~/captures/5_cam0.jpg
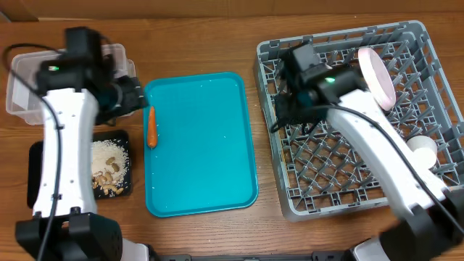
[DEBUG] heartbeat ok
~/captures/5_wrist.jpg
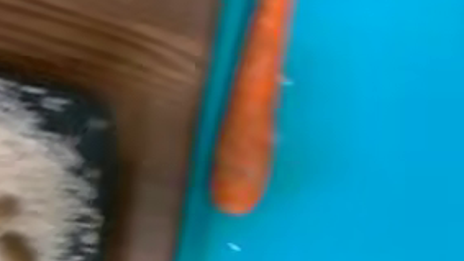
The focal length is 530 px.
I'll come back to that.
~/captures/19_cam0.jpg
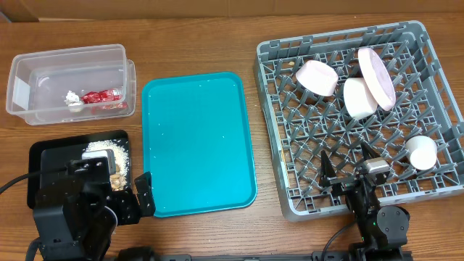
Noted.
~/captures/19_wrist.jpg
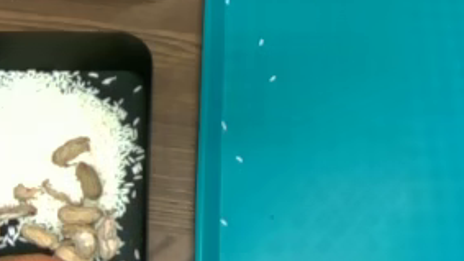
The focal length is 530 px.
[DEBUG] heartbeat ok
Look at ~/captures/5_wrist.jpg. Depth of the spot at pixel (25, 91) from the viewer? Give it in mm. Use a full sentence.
Relative to the camera, the spot at pixel (25, 91) sits at a depth of 278 millimetres.
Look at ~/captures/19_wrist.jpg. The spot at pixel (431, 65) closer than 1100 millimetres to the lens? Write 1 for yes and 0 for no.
1
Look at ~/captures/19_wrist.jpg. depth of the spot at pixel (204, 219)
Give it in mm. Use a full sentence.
The z-distance from the camera to the spot at pixel (204, 219) is 369 millimetres.
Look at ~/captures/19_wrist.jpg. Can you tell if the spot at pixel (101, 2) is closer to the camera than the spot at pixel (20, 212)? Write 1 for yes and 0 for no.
0
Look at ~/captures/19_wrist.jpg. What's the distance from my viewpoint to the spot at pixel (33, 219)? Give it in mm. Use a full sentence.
The distance from the camera to the spot at pixel (33, 219) comes out to 371 millimetres.
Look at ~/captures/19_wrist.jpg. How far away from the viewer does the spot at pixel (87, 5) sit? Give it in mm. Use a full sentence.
In camera coordinates, the spot at pixel (87, 5) has a depth of 440 millimetres.
